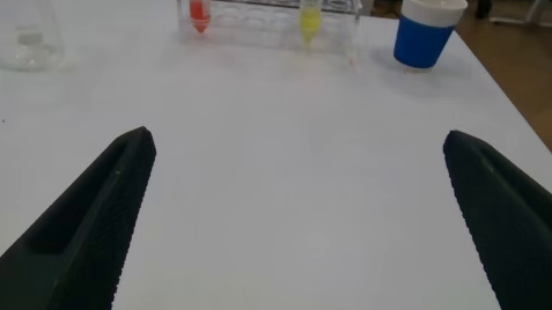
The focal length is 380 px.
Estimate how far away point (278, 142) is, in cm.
37.7
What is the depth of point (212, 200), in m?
0.314
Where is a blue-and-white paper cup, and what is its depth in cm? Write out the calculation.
Location: (434, 7)
Endpoints: (399, 24), (451, 33)
Apparent span = sqrt((451 - 399)**2 + (33 - 24)**2) = 53 px
Physical span ~ 6.3 cm
Depth = focal length * physical span / apparent span = 380 * 6.3 / 53 = 45.2 cm
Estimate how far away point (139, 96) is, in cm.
41.5
